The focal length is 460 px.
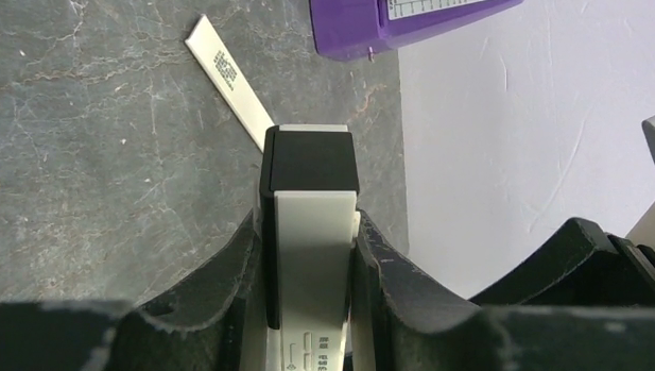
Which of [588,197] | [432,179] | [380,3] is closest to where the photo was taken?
[380,3]

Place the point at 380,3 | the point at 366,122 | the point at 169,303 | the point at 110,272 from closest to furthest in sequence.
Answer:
1. the point at 169,303
2. the point at 110,272
3. the point at 380,3
4. the point at 366,122

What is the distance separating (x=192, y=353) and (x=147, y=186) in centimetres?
22.2

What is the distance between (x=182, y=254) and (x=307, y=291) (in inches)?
6.79

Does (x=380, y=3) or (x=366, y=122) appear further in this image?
(x=366, y=122)

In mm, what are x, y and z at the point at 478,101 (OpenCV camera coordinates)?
(258, -144, 781)

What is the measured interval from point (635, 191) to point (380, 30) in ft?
1.67

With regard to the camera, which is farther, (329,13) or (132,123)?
(329,13)

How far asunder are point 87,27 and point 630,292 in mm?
260

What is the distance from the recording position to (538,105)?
0.74 meters

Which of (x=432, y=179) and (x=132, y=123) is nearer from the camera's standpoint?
(x=132, y=123)

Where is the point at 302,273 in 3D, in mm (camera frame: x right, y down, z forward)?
(-7, 23, 120)

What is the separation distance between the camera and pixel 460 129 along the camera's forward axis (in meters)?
0.79

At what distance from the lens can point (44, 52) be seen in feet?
0.65

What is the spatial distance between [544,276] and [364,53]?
0.38 meters

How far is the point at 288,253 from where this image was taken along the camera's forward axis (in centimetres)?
11.6

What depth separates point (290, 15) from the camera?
0.42 metres

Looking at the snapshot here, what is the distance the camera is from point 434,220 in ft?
2.67

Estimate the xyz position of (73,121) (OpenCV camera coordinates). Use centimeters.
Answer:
(-11.9, -3.0, 21.0)

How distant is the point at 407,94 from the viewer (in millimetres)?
828

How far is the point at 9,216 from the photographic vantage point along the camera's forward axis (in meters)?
0.18

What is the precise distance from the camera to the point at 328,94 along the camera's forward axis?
1.608 feet

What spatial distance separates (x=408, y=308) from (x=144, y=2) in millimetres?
246
